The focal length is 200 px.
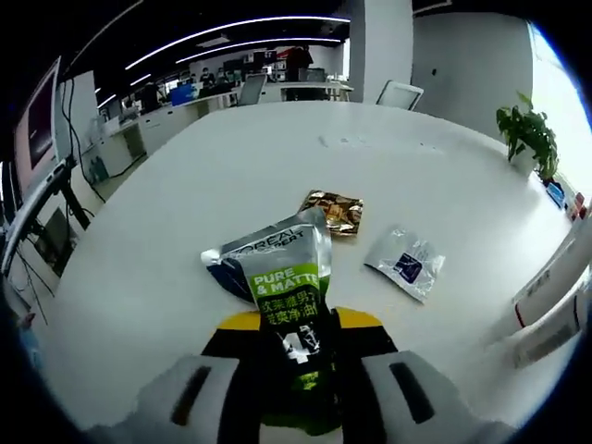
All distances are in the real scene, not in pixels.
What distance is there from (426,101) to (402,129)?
9.821ft

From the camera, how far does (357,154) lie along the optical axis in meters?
0.31

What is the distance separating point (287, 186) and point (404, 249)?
152 millimetres

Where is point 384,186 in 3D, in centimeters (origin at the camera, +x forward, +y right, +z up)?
(23.3, 11.0, 4.5)

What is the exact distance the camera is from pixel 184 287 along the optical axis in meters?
0.14

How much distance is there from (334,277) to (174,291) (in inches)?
5.27

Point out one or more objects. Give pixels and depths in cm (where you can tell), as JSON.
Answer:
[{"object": "gold sachet", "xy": [335, 211], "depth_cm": 19.8}, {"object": "potted plant", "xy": [529, 137]}, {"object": "white table", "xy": [184, 213], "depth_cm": 20.7}]

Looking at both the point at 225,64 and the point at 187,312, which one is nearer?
the point at 187,312

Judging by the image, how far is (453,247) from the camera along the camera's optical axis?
155 millimetres

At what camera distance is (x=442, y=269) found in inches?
5.45

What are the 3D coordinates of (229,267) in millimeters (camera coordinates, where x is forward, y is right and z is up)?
(133, -51, -34)

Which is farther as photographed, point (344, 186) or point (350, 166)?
point (350, 166)

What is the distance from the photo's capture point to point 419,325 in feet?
0.35

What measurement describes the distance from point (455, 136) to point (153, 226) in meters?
0.90

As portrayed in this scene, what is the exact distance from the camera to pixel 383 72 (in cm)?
183.6

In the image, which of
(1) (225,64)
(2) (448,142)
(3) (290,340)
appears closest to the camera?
(3) (290,340)

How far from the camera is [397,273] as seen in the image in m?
0.14

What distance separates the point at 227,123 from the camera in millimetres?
516
